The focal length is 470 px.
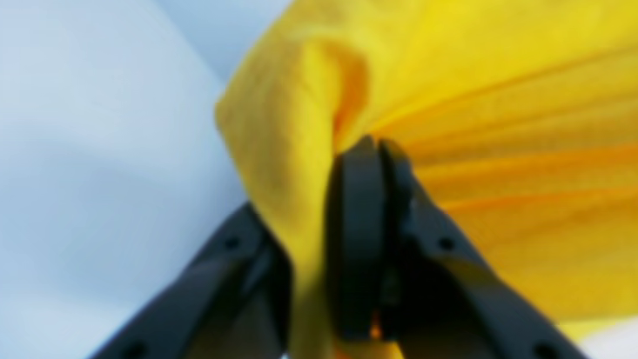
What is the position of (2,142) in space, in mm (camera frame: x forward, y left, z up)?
(477, 307, 35)

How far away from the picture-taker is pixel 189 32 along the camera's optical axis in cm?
66.9

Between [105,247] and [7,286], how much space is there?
0.104 meters

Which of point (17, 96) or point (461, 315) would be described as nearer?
point (461, 315)

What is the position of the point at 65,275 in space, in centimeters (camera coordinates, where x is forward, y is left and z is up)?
(52.2, 27.2, -10.4)

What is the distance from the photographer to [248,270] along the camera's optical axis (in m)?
0.083

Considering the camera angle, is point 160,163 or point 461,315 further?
point 160,163

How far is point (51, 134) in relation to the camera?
51.6cm

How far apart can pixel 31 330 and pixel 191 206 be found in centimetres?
23.0

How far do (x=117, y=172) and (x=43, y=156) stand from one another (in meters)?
0.083

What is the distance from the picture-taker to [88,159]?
546 mm

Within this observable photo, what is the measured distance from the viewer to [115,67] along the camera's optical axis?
576mm

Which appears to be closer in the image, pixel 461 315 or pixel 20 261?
pixel 461 315

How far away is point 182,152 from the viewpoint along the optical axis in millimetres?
641

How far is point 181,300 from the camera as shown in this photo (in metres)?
0.073

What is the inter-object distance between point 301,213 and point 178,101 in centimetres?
58.7

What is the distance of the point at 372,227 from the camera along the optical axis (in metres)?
0.093
